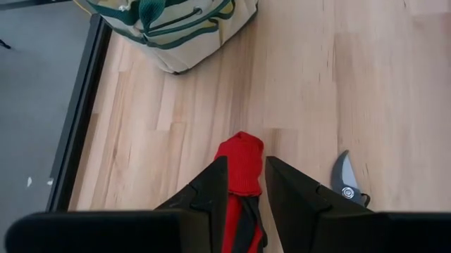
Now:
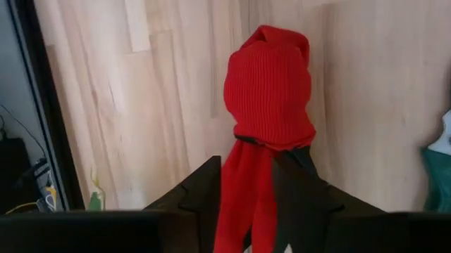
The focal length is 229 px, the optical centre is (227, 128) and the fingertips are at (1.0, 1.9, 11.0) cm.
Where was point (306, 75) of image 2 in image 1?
[260, 160]
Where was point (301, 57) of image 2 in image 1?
[258, 151]
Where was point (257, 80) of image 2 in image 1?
[235, 157]
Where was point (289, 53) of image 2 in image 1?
[253, 147]
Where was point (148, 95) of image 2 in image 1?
[157, 159]
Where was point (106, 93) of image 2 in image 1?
[125, 151]
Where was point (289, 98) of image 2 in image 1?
[249, 168]
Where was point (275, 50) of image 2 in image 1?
[245, 144]
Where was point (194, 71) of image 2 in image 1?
[195, 149]
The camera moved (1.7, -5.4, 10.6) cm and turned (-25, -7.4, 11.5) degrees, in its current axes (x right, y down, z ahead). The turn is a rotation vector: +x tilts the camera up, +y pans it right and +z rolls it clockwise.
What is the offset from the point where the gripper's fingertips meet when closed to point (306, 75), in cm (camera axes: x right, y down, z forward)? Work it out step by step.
Match in image 1: (260, 160)
Lens distortion: small
Corrected for the turn = (260, 160) rotated by (25, 7.4, -11.5) degrees = (289, 47)
Parallax in y = 47 - 75 = -28 px
Pixels from centre = 47 - 128 = -81 px
Depth = (focal length * move down - pixels from centre * move ahead) / parallax = (229 * (-5.4) - (-81) * 10.6) / (-28) = (-1236.6 - (-858.6)) / (-28) = -378 / (-28) = 13.5 cm
Right of the camera = (x - centre x) * depth / focal length = (306 - 227) * 13.5 / 229 = 4.7 cm
Down from the camera = (y - centre y) * depth / focal length = (75 - 128) * 13.5 / 229 = -3.1 cm
Offset = (right, down, depth) - fingertips = (4.7, -3.1, 13.5) - (1.0, 1.9, 11.0) = (3.7, -5.0, 2.5) cm
Between the fingers? no
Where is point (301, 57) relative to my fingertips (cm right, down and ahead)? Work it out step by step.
Match in image 1: (258, 151)
Lens distortion: small
Corrected for the turn = (258, 151) rotated by (25, 7.4, -11.5) degrees = (286, 37)
Parallax in y = 37 - 57 = -20 px
Pixels from centre = 37 - 128 = -91 px
Depth = (focal length * move down - pixels from centre * move ahead) / parallax = (229 * (-5.4) - (-91) * 10.6) / (-20) = (-1236.6 - (-964.6)) / (-20) = -272 / (-20) = 13.6 cm
Right of the camera = (x - centre x) * depth / focal length = (301 - 227) * 13.6 / 229 = 4.4 cm
Down from the camera = (y - centre y) * depth / focal length = (57 - 128) * 13.6 / 229 = -4.2 cm
Offset = (right, down, depth) - fingertips = (4.4, -4.2, 13.6) - (1.0, 1.9, 11.0) = (3.4, -6.1, 2.6) cm
Between the fingers? no
